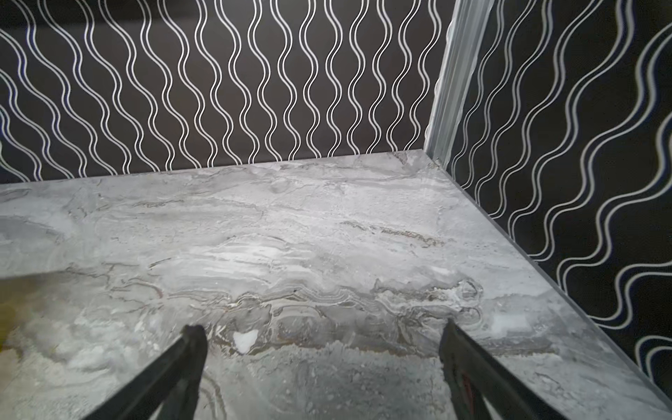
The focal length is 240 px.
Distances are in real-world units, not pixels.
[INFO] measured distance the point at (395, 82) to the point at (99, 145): 0.563 meters
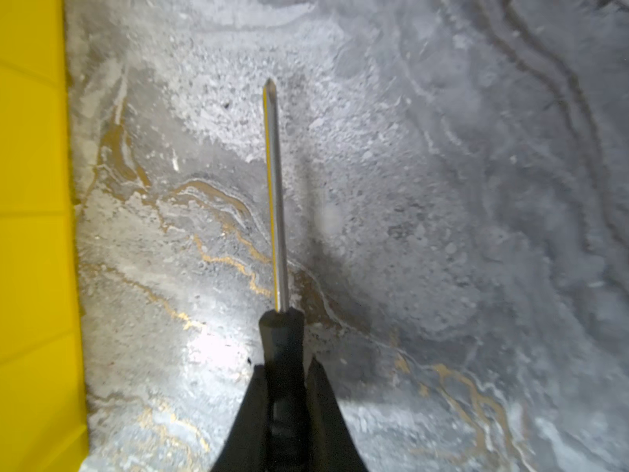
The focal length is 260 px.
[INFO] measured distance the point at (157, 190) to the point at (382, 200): 0.090 meters
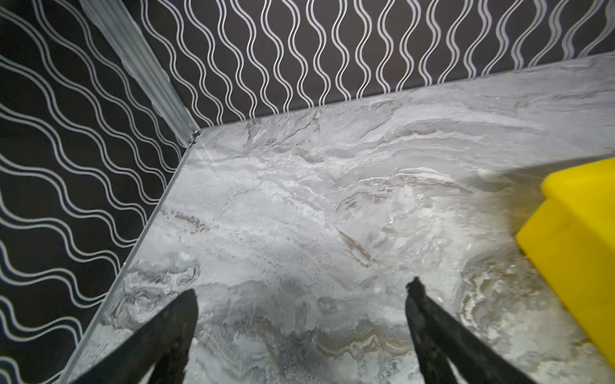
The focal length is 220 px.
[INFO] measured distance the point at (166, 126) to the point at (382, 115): 0.452 meters
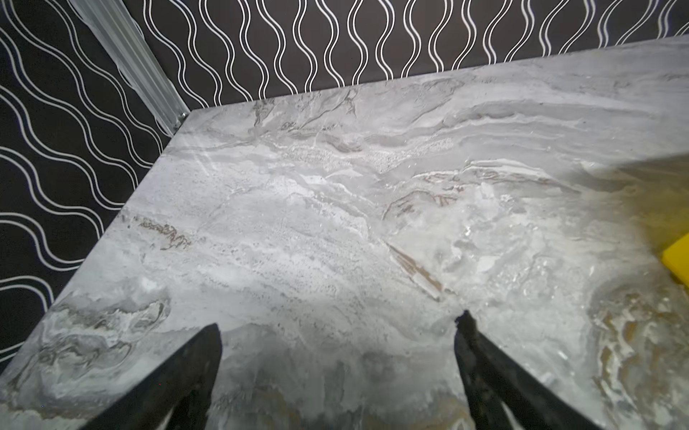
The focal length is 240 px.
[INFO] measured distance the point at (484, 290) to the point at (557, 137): 0.187 meters
